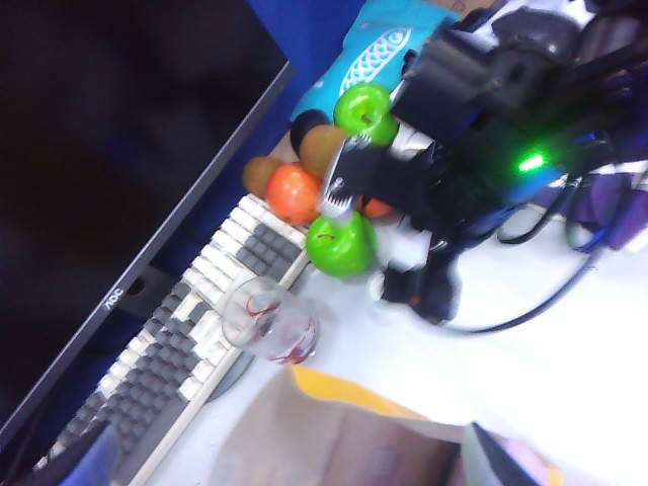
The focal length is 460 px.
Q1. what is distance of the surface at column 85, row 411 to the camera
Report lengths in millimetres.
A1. It's about 581 millimetres away.

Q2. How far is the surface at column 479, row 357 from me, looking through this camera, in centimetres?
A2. Looks like 44.0 centimetres.

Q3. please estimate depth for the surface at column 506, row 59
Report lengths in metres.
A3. Roughly 0.243 metres from the viewpoint.

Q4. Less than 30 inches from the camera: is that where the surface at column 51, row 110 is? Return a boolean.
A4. true

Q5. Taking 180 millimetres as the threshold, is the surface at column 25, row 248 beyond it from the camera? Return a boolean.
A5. true

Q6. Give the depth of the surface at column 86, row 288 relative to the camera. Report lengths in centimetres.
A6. Its depth is about 44.2 centimetres.

